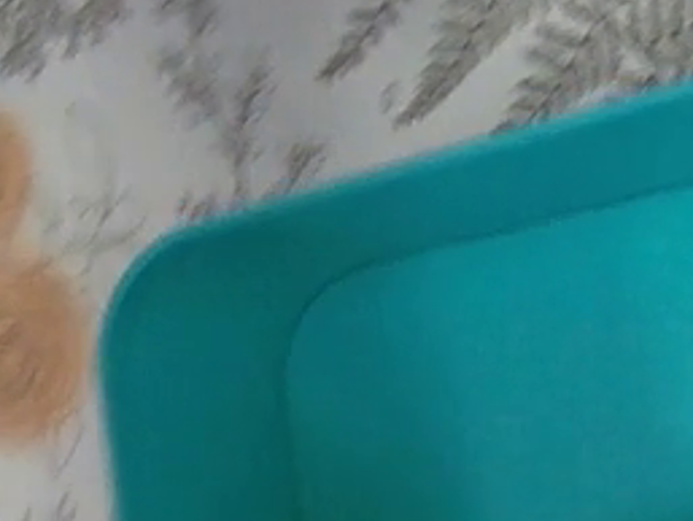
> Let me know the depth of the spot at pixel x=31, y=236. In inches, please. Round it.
10 inches.
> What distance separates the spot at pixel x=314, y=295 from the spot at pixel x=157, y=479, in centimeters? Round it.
6 centimeters.
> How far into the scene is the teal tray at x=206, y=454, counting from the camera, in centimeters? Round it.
20 centimeters.
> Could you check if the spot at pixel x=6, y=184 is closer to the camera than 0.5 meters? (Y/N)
Y.
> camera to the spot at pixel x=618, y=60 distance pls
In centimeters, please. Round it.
21 centimeters.
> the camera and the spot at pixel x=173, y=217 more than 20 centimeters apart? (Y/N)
Y.
